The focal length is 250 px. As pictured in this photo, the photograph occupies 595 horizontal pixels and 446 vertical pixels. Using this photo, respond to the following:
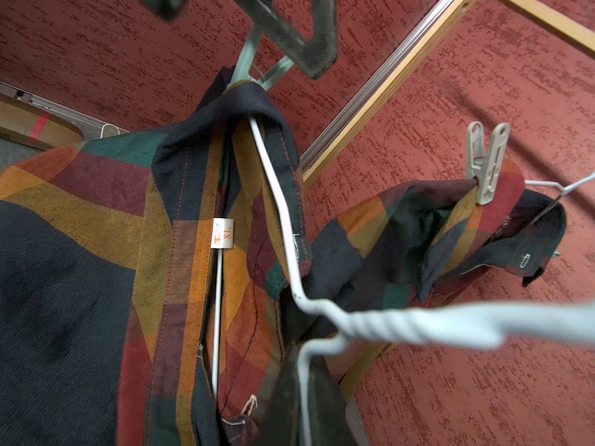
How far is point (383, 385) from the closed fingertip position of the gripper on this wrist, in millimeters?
555

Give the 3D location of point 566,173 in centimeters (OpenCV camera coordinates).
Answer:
(42.5, -7.3, 39.1)

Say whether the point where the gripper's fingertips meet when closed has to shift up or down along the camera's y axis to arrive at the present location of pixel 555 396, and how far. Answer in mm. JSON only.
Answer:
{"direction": "down", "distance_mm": 184}

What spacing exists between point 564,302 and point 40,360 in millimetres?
581

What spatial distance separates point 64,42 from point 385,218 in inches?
25.29

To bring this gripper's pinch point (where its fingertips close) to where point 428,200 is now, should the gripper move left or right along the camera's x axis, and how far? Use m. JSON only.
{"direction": "right", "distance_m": 0.097}

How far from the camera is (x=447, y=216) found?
200 millimetres

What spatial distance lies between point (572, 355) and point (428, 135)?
0.43 m

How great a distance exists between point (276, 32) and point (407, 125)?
1.899ft

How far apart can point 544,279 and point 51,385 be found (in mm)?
572

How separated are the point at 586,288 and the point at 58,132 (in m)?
0.84

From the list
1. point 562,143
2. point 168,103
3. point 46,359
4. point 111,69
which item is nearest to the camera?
point 46,359

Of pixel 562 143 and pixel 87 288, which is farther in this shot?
pixel 562 143

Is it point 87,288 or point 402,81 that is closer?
point 87,288

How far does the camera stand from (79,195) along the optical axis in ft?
0.52

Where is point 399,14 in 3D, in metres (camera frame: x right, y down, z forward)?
(0.241, -0.458, 0.579)

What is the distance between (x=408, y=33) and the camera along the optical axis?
0.62 metres

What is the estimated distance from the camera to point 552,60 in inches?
16.85

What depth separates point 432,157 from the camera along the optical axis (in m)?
0.55

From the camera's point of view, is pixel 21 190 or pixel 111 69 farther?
pixel 111 69

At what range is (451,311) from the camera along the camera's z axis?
2.68 inches

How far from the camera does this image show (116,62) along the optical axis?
19.69 inches

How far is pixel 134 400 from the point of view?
0.453 feet

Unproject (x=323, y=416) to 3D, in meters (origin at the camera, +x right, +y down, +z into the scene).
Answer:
(0.007, 0.046, 0.064)

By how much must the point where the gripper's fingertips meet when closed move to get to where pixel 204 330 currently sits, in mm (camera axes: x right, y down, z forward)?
(-61, 15, 66)

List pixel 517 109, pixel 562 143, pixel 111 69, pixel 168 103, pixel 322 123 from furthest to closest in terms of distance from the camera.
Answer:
pixel 322 123 → pixel 168 103 → pixel 111 69 → pixel 517 109 → pixel 562 143

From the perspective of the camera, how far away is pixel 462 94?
1.734 feet
